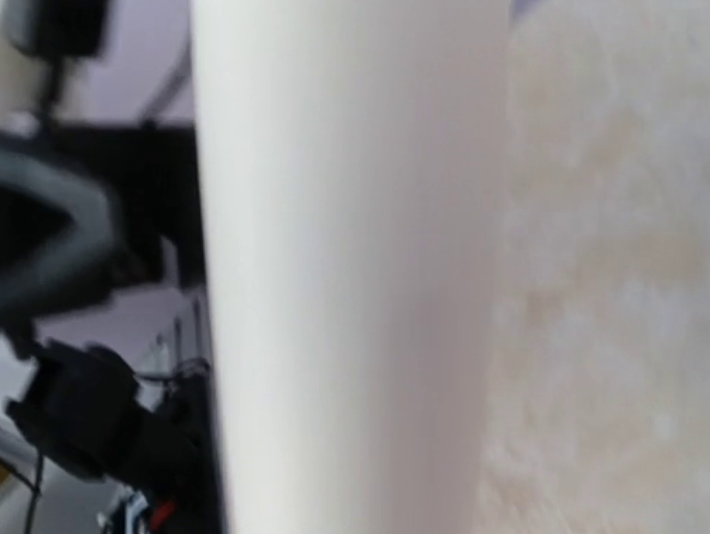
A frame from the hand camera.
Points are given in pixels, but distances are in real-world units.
distance from the point at [522, 490] to the point at [604, 462]: 1.8 inches
distance from camera to the point at [681, 68]: 17.4 inches
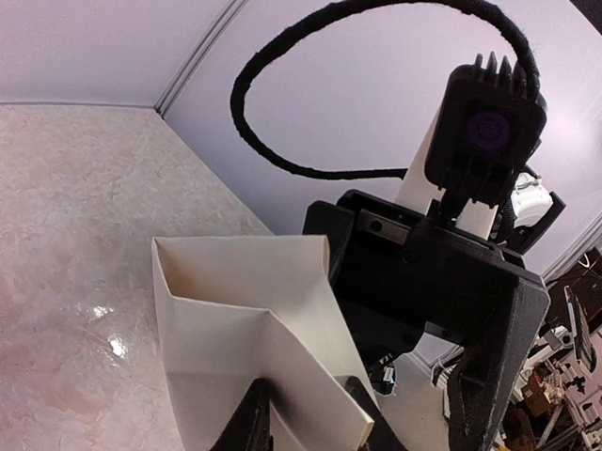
distance from the point at [133, 161] to the point at [35, 218]: 10.5 inches
distance from camera to the point at [35, 218]: 12.9 inches
